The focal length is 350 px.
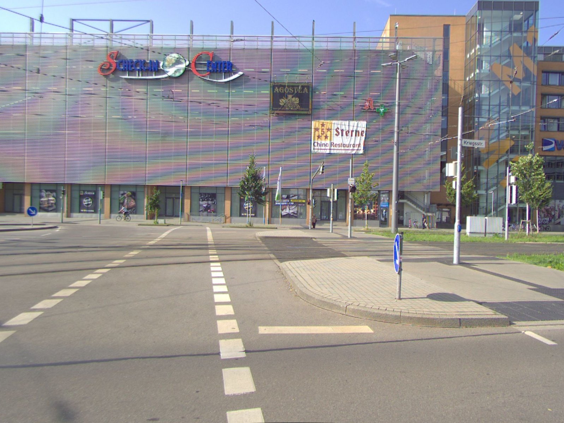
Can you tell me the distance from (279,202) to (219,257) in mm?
35845

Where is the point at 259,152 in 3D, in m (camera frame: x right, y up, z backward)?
(-2.89, 7.36, -44.93)

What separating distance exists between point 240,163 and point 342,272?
39.1m

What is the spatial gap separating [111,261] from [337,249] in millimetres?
7419

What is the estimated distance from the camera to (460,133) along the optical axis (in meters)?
9.83

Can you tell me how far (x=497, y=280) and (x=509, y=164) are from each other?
23.1 meters

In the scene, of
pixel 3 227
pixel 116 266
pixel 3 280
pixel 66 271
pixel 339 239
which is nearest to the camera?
pixel 3 280

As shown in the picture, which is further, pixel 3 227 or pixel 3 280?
pixel 3 227

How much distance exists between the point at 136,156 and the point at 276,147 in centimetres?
1822

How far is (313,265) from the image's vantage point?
8005 mm

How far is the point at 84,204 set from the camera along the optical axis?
155 ft

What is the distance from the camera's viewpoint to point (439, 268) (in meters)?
8.26

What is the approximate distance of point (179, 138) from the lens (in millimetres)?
45919

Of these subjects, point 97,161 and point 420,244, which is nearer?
point 420,244

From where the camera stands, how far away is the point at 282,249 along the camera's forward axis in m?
12.3

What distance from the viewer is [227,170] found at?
4522 cm

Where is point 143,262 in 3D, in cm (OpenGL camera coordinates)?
(-340, -122, -872)

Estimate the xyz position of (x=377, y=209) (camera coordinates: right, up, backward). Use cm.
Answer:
(1245, 23, -4459)

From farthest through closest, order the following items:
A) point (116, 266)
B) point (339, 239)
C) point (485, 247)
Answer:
point (339, 239), point (485, 247), point (116, 266)

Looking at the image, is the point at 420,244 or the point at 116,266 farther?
the point at 420,244

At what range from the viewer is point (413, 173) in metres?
43.7

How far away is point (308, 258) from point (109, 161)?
44382mm

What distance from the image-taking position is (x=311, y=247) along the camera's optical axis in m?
13.1
